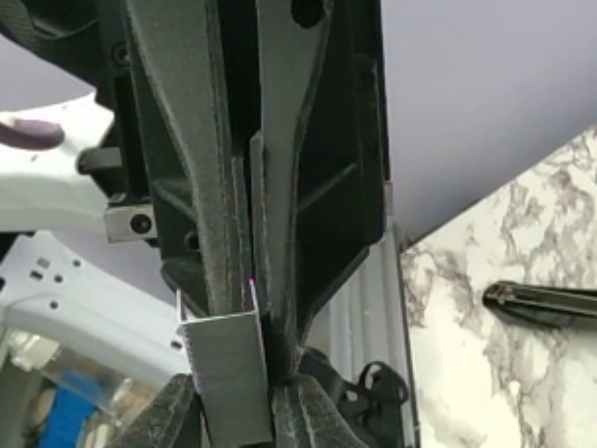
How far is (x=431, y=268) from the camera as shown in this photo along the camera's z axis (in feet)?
2.428

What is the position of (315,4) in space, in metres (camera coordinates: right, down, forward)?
(0.003, -0.046, 0.169)

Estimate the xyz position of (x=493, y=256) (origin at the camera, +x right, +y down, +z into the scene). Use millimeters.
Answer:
(172, 29, 687)

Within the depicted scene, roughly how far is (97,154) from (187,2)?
0.611 feet

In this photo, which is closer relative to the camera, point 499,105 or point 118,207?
point 118,207

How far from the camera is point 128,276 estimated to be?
2.917ft

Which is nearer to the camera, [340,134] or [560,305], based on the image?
[340,134]

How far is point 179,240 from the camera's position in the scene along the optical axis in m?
0.196

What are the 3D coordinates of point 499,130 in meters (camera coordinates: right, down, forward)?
(0.191, -0.088, 0.751)

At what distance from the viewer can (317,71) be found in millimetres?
160

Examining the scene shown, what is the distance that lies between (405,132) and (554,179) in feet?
0.485

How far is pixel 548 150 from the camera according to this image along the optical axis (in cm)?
76.3

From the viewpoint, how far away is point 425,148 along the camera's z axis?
76.8 cm

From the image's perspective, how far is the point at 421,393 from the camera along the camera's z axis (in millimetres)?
642

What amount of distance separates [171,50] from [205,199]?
0.038 metres

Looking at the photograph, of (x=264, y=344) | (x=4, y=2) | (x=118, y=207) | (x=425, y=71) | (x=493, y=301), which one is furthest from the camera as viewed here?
(x=425, y=71)

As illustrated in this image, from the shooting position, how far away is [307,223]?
0.187 m

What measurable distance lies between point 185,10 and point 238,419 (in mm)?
87

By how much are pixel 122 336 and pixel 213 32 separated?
1.214ft

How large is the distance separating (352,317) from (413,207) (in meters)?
0.132

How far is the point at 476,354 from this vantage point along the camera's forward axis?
24.61 inches

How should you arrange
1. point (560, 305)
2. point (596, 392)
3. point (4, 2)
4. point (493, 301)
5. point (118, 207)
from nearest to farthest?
1. point (118, 207)
2. point (4, 2)
3. point (596, 392)
4. point (560, 305)
5. point (493, 301)

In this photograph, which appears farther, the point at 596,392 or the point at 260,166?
the point at 596,392
